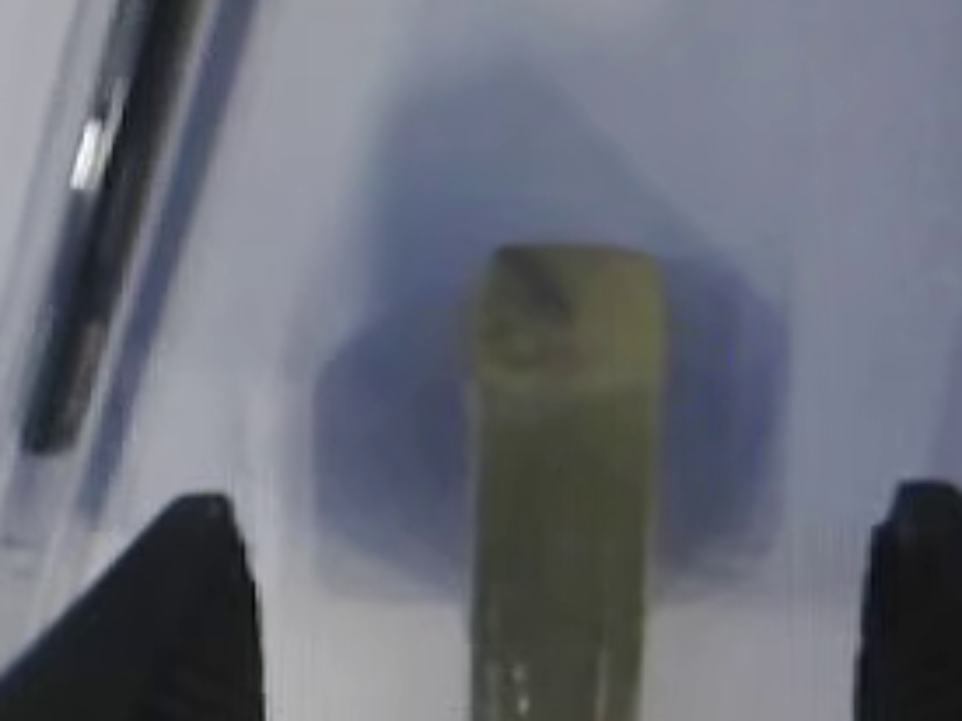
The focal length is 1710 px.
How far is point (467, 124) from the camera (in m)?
0.12
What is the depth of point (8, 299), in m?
0.12
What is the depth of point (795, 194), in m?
0.12
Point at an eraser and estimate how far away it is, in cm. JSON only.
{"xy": [561, 519], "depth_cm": 10.8}
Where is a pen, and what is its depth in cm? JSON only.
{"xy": [159, 36], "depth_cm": 11.7}
